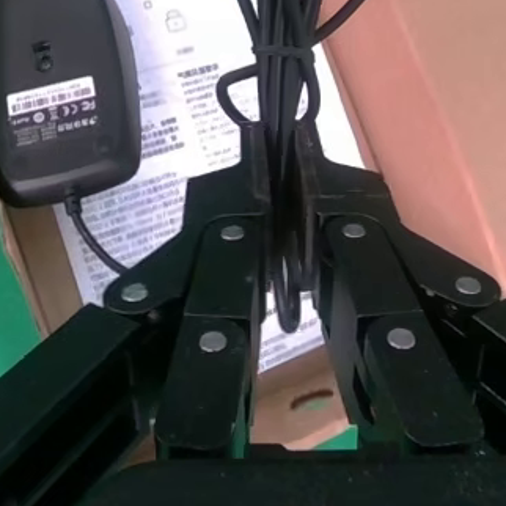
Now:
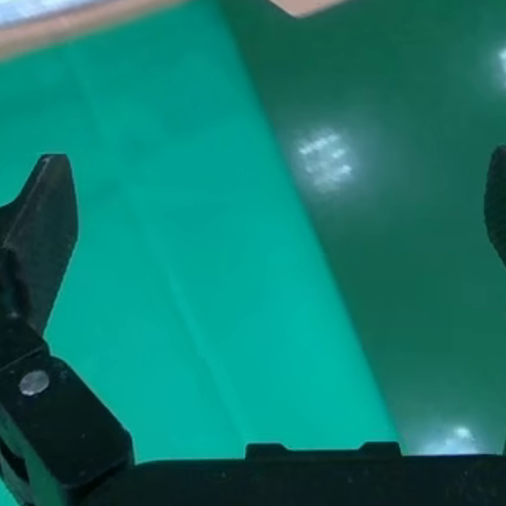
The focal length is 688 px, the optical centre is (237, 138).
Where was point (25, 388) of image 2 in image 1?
on the gripper
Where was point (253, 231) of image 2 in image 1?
out of view
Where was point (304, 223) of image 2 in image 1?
out of view
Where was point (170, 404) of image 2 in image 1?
out of view
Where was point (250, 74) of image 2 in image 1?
out of view
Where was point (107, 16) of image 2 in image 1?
hidden
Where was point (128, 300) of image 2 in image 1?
out of view
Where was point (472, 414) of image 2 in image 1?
out of view
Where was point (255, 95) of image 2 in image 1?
out of view
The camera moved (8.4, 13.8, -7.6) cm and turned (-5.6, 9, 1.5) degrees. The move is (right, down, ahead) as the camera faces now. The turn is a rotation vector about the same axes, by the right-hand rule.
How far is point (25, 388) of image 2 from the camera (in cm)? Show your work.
Match in image 1: it moves with the camera, so can't triangulate
Depth ≈ 8.2 cm
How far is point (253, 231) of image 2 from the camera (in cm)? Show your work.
Match in image 1: out of view, so can't triangulate
Depth ≈ 44.3 cm
